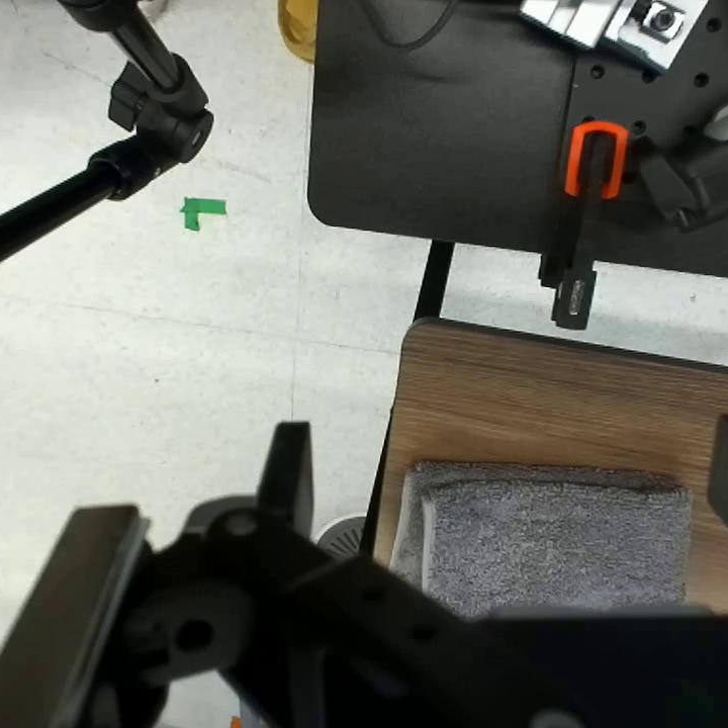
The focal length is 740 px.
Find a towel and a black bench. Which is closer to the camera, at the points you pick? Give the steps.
Towel: at (556, 541), depth ≈ 47.1 cm
Black bench: at (441, 131), depth ≈ 41.9 cm
Depths: 41.9 < 47.1
Closer: black bench
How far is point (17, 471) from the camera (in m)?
1.51
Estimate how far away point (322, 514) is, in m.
1.41
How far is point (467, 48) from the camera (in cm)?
39.9
